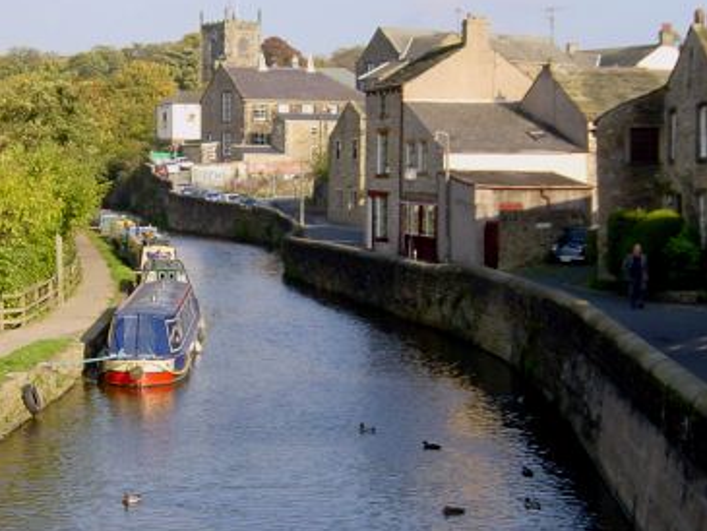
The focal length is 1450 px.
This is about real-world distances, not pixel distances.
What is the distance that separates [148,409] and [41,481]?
326 inches

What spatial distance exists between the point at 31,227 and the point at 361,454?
22.6m

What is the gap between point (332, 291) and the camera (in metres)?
68.4

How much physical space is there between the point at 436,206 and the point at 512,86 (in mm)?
10708

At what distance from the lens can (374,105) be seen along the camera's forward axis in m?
71.1

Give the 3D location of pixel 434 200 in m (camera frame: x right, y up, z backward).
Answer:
(3.41, 2.73, -61.63)

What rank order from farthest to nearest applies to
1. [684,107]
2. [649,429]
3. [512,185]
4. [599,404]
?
[512,185] → [684,107] → [599,404] → [649,429]

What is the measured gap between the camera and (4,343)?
135 feet

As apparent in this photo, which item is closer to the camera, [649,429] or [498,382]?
[649,429]

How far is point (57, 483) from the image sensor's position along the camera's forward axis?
96.0 ft

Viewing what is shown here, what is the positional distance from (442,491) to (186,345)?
51.7ft

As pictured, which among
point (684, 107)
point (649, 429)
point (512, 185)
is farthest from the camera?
point (512, 185)

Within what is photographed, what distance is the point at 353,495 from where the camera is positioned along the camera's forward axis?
2896 cm

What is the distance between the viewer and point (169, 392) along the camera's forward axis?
1583 inches

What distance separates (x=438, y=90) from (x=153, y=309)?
2769 cm

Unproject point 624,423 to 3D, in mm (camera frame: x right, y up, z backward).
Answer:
(5250, -3065, -28490)

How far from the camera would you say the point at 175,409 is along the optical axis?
37.8 m

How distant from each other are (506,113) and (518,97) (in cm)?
430

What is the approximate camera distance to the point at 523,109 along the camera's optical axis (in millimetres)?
66241

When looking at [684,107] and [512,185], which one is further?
[512,185]

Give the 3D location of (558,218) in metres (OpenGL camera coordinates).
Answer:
(8.05, 1.86, -57.78)

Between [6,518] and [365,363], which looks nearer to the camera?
[6,518]

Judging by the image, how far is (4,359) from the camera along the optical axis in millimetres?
37519
